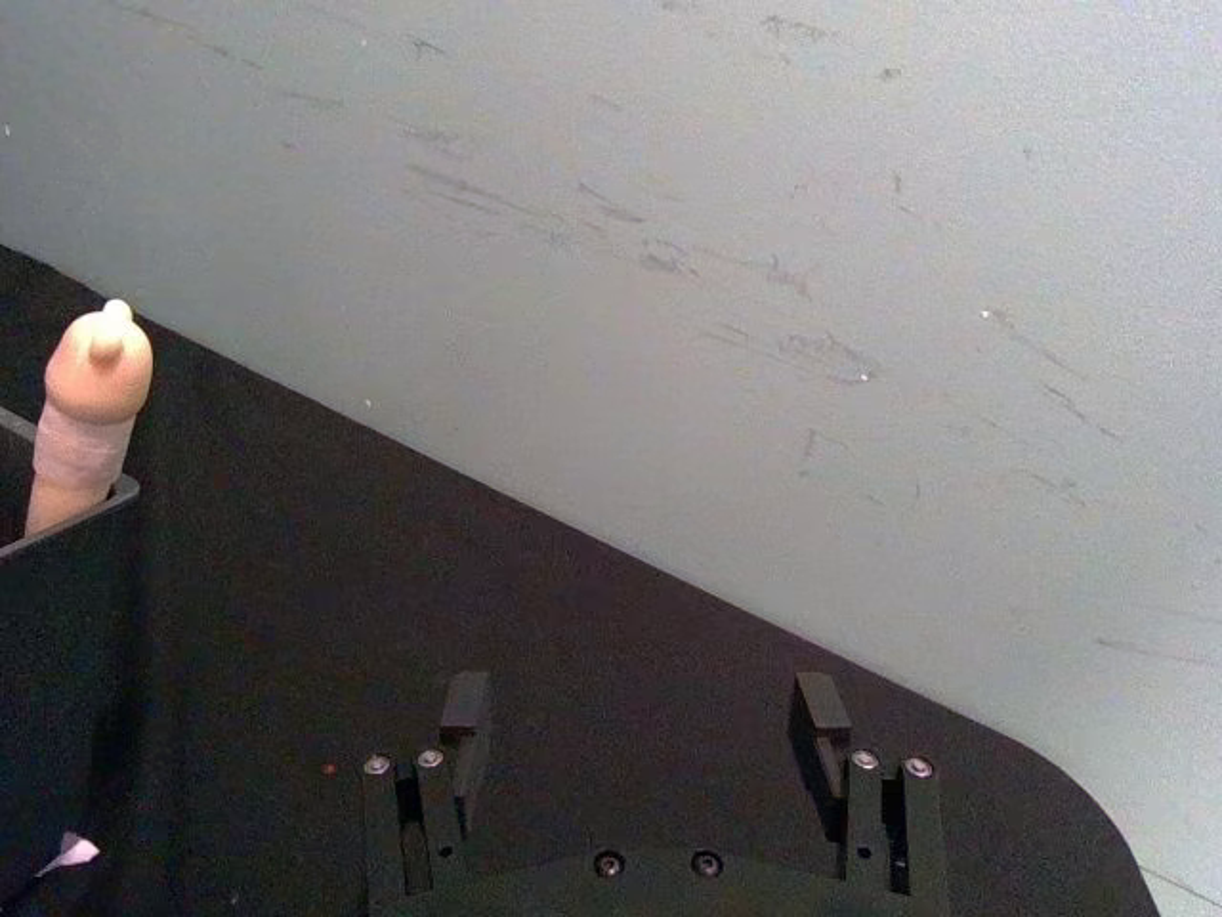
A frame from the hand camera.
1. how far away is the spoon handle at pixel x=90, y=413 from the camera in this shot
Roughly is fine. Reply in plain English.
In this image, the depth of the spoon handle at pixel x=90, y=413 is roughly 14 cm.
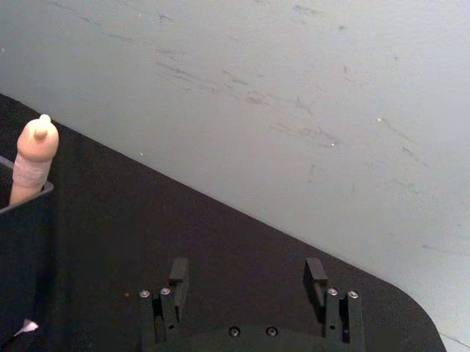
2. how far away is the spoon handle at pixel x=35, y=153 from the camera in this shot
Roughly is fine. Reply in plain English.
In this image, the depth of the spoon handle at pixel x=35, y=153 is roughly 14 cm.
